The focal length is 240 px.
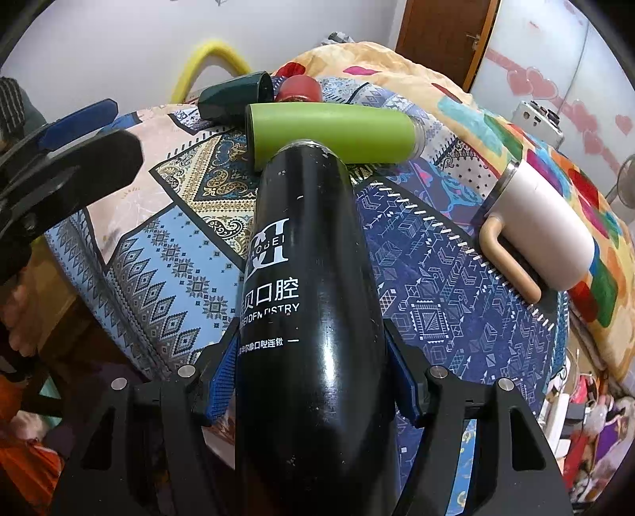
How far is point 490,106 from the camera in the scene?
3.903 ft

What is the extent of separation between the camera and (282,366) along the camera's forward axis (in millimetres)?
72

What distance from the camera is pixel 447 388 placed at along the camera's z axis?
0.062 meters

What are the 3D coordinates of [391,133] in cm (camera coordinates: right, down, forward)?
(7.8, -12.4, 20.1)

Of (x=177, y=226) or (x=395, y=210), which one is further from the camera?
(x=395, y=210)

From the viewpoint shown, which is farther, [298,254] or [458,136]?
[458,136]

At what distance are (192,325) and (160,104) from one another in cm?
127.7

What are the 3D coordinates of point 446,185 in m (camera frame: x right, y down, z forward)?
(0.158, -0.090, 0.243)

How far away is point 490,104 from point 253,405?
217.4 cm

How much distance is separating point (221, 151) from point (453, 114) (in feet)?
1.559

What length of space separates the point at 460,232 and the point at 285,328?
20.3cm

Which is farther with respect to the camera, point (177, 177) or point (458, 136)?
point (458, 136)

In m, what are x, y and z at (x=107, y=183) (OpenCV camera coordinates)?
(-0.054, -0.021, 0.046)

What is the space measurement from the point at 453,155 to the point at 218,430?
536 millimetres

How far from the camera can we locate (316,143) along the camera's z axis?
0.140m

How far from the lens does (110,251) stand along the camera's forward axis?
0.160m

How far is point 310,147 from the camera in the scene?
0.441 ft

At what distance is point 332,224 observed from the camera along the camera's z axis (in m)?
0.103

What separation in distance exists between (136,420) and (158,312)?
3.76 inches

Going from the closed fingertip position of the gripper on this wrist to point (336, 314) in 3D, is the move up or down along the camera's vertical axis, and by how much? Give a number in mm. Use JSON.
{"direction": "up", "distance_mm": 19}

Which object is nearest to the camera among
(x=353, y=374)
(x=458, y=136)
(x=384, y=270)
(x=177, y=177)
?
(x=353, y=374)

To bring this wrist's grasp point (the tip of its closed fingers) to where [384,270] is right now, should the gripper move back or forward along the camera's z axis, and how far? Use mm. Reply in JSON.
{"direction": "forward", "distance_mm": 41}

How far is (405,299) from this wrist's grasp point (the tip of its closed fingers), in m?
0.071

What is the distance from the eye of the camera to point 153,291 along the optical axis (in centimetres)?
14.2

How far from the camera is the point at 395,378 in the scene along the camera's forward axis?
3.17 inches

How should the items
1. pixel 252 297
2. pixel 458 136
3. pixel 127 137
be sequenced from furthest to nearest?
pixel 458 136, pixel 252 297, pixel 127 137

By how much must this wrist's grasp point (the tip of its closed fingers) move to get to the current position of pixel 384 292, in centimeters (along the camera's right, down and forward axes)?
(4.9, -1.7, 3.1)
